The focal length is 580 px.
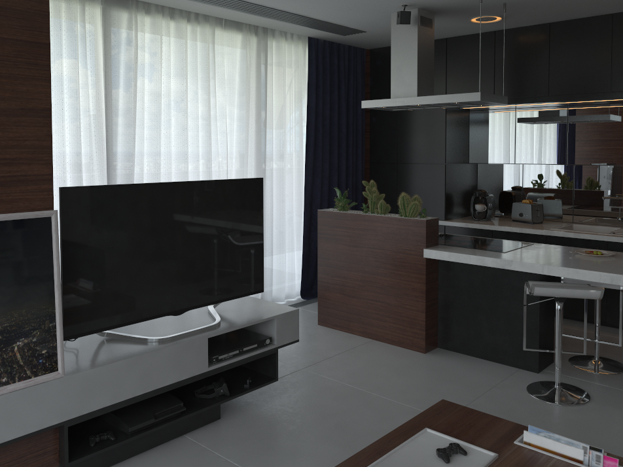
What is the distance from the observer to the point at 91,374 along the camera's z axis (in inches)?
102

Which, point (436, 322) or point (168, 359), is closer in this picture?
point (168, 359)

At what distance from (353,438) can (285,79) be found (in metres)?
3.39

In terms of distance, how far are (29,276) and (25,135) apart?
573mm

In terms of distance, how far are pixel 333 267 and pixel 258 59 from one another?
2.00 metres

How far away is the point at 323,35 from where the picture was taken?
536 centimetres

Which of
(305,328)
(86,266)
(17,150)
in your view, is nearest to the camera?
(17,150)

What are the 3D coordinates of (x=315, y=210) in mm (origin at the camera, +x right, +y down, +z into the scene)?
(43, -234, 5780)

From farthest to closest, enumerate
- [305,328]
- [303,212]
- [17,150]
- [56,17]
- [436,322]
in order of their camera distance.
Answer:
[303,212], [305,328], [436,322], [56,17], [17,150]

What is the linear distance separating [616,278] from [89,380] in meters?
2.78

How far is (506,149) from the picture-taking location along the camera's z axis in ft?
18.6

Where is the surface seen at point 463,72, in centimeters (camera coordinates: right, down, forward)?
(145, -153, 538)

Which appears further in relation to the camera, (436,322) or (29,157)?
(436,322)

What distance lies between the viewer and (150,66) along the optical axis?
4339 millimetres

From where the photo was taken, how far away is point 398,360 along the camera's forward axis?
410cm

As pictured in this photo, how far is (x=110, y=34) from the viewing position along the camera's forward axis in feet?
13.3

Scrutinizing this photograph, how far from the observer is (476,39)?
207 inches

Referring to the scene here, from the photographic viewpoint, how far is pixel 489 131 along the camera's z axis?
5772 millimetres

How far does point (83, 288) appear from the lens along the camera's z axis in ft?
8.98

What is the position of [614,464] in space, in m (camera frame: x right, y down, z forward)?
(1.06, 0.80, 2.10)

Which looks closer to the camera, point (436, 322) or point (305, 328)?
point (436, 322)

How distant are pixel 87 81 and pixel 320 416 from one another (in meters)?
2.71

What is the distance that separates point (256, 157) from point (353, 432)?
282cm
